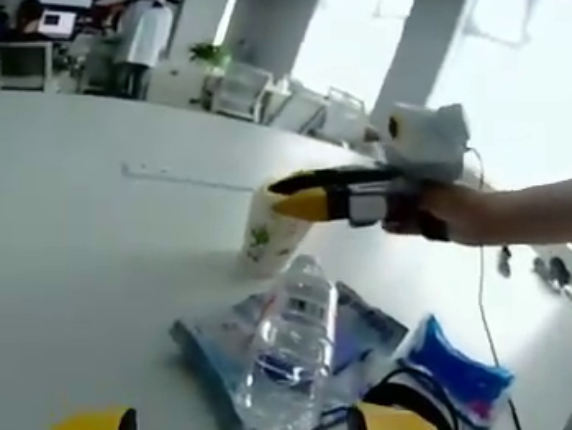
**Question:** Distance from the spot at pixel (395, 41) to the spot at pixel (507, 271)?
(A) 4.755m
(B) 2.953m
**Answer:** (B)

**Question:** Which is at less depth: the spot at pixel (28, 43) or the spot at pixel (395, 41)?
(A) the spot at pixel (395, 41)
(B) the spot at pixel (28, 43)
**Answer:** (B)

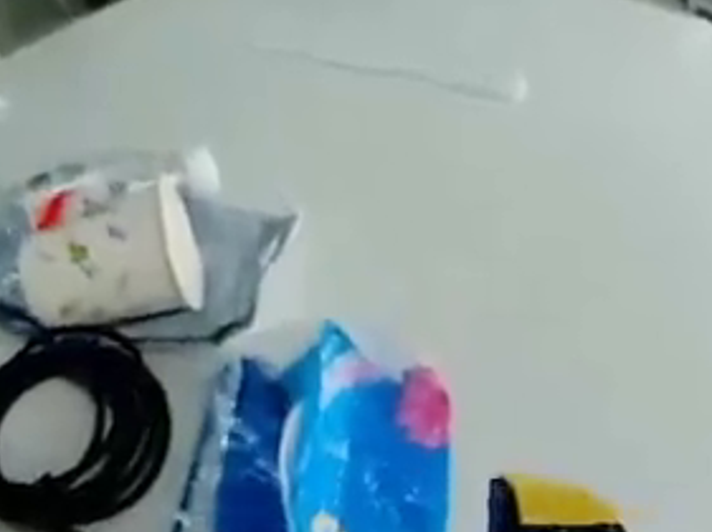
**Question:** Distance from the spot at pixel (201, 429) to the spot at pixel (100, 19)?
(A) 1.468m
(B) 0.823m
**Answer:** (B)

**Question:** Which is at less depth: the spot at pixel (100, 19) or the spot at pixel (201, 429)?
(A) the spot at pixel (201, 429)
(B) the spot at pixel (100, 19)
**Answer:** (A)

